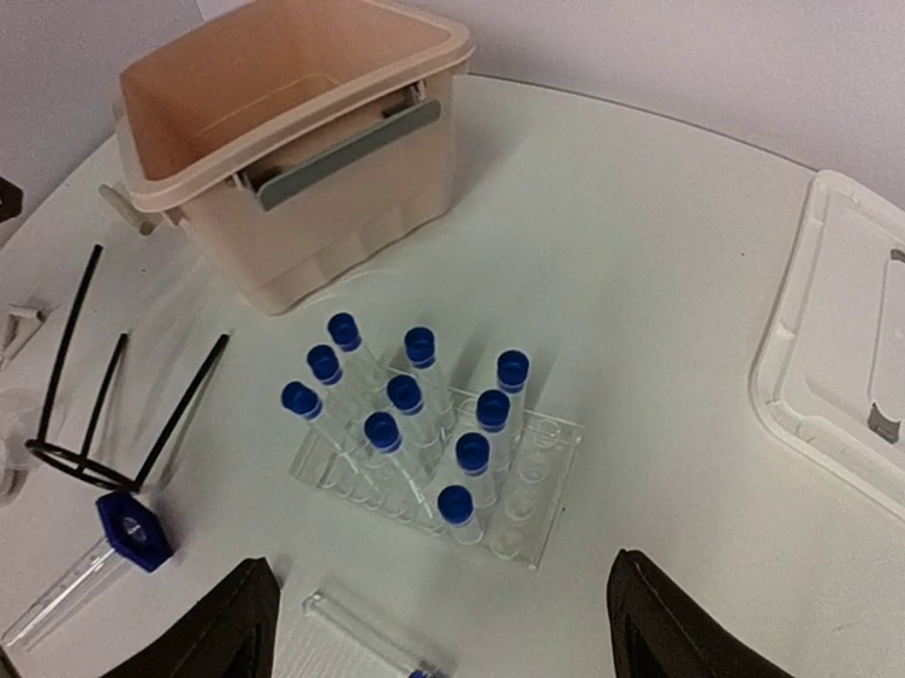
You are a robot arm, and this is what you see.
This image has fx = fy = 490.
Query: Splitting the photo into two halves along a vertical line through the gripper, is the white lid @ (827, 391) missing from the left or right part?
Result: Left
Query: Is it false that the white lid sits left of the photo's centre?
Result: Yes
